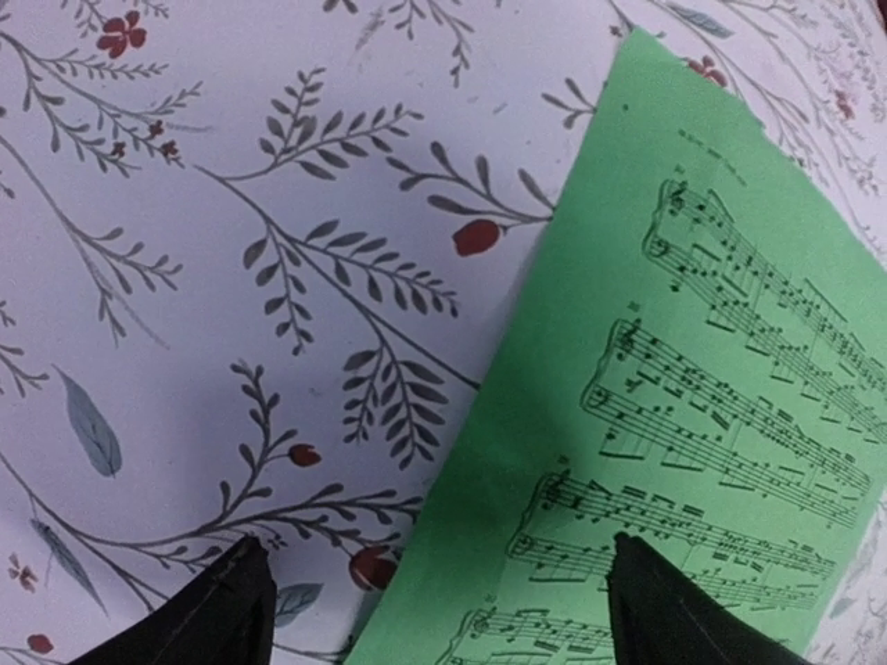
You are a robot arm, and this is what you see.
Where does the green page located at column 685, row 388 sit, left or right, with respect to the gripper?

right

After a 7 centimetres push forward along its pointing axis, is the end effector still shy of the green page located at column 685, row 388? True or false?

false

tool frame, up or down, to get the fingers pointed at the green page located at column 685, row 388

up

